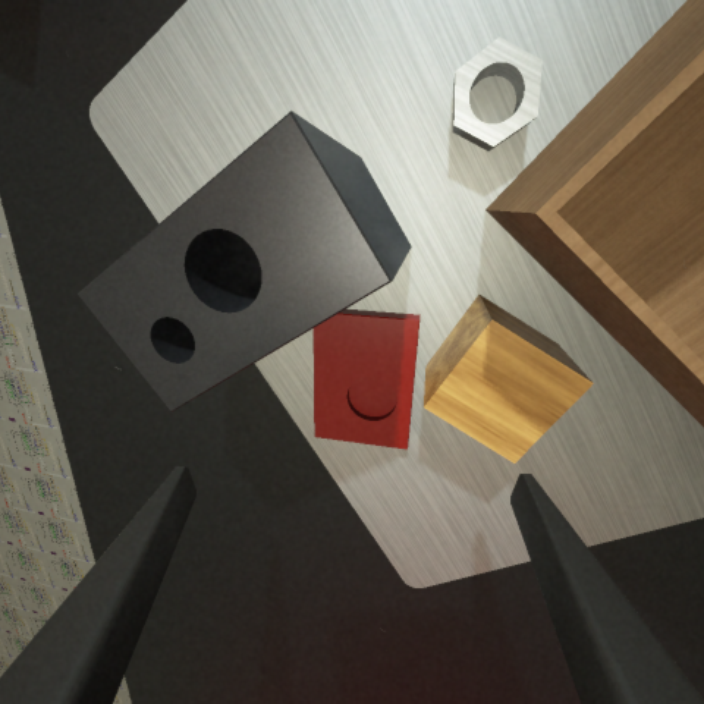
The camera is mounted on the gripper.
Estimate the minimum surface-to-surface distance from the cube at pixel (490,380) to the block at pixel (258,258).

Approximately 3.4 cm.

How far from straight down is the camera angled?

Approximately 24°.

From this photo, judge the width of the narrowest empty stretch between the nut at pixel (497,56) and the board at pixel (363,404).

Approximately 6.5 cm.

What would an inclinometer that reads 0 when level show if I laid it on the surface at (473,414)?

Approximately 0°.

